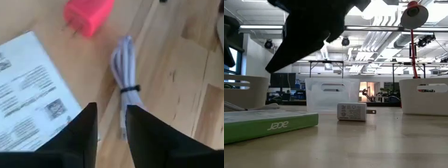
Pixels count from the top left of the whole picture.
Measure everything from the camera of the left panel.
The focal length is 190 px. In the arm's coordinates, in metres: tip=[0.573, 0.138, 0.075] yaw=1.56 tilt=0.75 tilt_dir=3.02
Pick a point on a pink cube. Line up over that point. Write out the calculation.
Pink cube: pixel (89, 8)
Spot straight below the gripper: (99, 127)
Error right in the picture ≈ -0.014 m
Error up in the picture ≈ 0.099 m
Picture right, in the arm's axes = (cos(yaw), sin(yaw)) = (cos(1.56), sin(1.56)) = (0.011, 1.000)
Picture up, in the arm's axes = (-sin(yaw), cos(yaw)) = (-1.000, 0.011)
Move = error right * picture right + error up * picture up = -0.014 * (0.011, 1.000) + 0.099 * (-1.000, 0.011) = (-0.099, -0.013) m
New position = tip + move = (0.573, 0.138) + (-0.099, -0.013) = (0.474, 0.125) m
Distance to move = sqrt((-0.099)^2 + (-0.013)^2) = 0.100 m
Lined up already (within 0.02 m)? 0.100 >= 0.02, so no
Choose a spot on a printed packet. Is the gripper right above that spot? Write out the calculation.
Printed packet: pixel (11, 97)
Spot straight below the gripper: (99, 127)
Error right in the picture ≈ -0.073 m
Error up in the picture ≈ 0.019 m
Picture right, in the arm's axes = (cos(yaw), sin(yaw)) = (cos(1.56), sin(1.56)) = (0.011, 1.000)
Picture up, in the arm's axes = (-sin(yaw), cos(yaw)) = (-1.000, 0.011)
Move = error right * picture right + error up * picture up = -0.073 * (0.011, 1.000) + 0.019 * (-1.000, 0.011) = (-0.020, -0.073) m
New position = tip + move = (0.573, 0.138) + (-0.020, -0.073) = (0.553, 0.065) m
Distance to move = sqrt((-0.020)^2 + (-0.073)^2) = 0.076 m
Lined up (within 0.02 m)? 0.076 >= 0.02, so no
